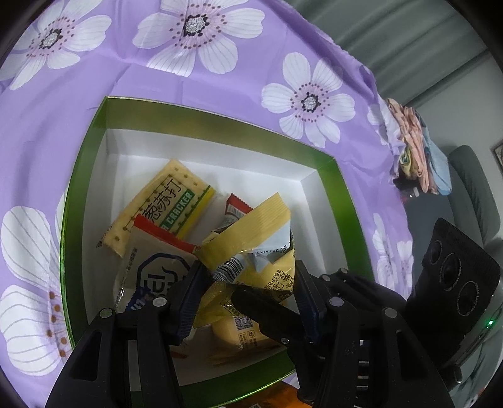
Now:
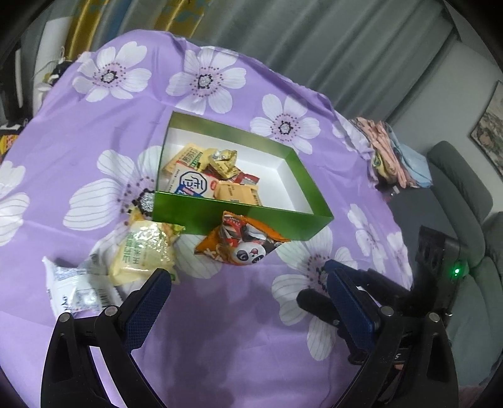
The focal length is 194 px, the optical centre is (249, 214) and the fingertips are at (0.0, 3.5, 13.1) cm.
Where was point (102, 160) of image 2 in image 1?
[5, 241]
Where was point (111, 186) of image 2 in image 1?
[20, 303]
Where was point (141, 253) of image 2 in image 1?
out of view
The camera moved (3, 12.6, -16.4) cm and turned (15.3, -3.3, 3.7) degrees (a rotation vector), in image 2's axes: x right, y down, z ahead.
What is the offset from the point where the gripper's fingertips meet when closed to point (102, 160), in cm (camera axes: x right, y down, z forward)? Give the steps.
In image 1: (5, 241)
Lens distortion: too large to triangulate
Depth by eye ≈ 21.9 cm
Right of the camera ≈ -21.8 cm
Down from the camera ≈ -8.0 cm
Offset = (right, down, depth) - fingertips = (-21.8, -8.0, 21.9) - (0.0, 3.5, 13.1) = (-21.8, -11.5, 8.8) cm
Between the fingers? no
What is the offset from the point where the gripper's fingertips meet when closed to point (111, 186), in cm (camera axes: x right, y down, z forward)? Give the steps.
In image 1: (20, 303)
Lens distortion: too large to triangulate
Depth by eye ≈ 20.7 cm
Right of the camera ≈ -18.4 cm
Down from the camera ≈ -3.7 cm
Offset = (right, down, depth) - fingertips = (-18.4, -3.7, 20.7) - (0.0, 3.5, 13.1) = (-18.4, -7.2, 7.6) cm
Between the fingers? no
